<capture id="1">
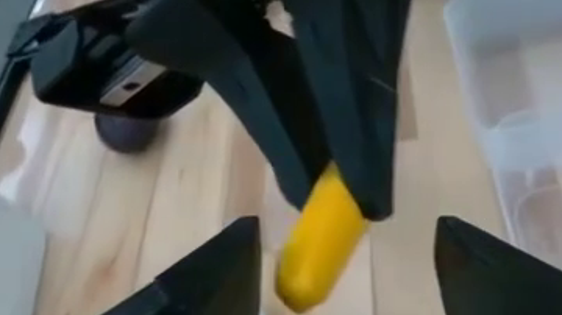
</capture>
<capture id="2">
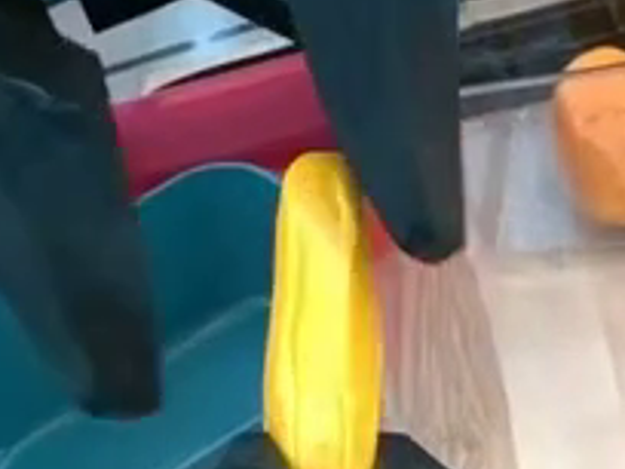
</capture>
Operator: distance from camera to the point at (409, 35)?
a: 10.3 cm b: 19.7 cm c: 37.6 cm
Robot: a
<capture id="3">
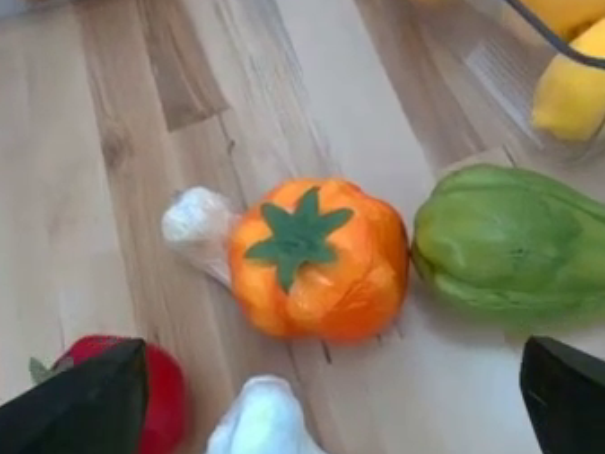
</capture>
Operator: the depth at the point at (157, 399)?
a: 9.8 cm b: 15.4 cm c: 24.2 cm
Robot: c
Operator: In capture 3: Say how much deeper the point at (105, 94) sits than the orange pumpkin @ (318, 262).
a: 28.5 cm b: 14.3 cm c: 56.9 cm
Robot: b
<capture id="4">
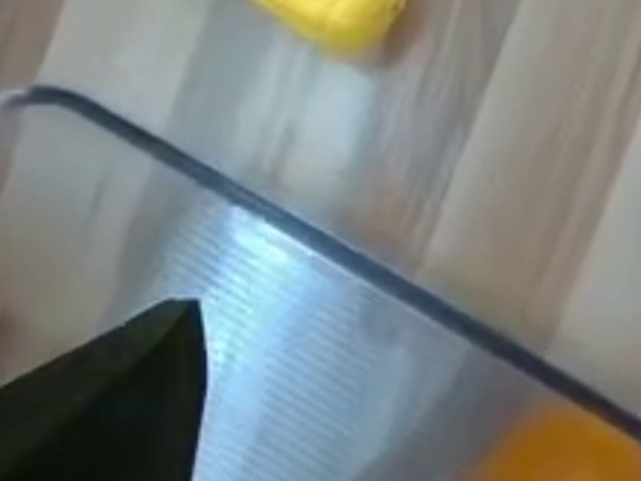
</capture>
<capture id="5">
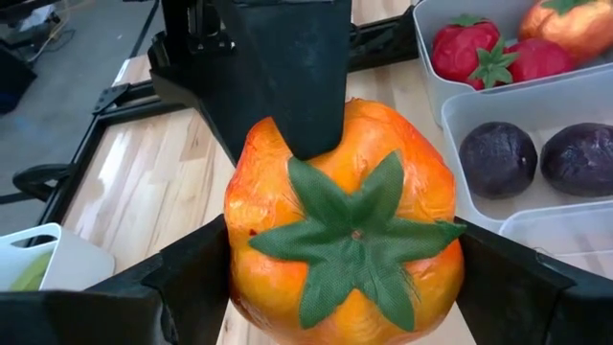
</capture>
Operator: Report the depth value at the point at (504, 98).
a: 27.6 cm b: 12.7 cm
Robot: a
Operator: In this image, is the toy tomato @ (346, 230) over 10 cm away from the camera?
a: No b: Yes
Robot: a
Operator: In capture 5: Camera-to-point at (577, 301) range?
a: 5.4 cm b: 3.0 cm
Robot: a
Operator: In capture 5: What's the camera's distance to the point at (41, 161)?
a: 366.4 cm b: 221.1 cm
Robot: b
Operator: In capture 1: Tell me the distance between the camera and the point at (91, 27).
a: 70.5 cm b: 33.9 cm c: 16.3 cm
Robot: c
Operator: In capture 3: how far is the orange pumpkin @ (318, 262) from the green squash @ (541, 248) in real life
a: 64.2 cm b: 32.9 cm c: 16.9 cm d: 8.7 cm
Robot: d
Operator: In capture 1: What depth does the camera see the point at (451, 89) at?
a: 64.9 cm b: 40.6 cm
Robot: b
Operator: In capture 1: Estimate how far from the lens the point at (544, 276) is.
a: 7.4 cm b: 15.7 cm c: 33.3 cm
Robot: a
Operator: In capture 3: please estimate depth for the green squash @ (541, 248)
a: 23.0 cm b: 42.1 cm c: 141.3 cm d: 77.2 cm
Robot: a
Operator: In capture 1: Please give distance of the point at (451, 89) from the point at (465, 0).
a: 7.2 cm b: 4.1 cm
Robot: a
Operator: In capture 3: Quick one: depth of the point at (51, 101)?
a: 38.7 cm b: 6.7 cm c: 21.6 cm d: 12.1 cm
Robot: a
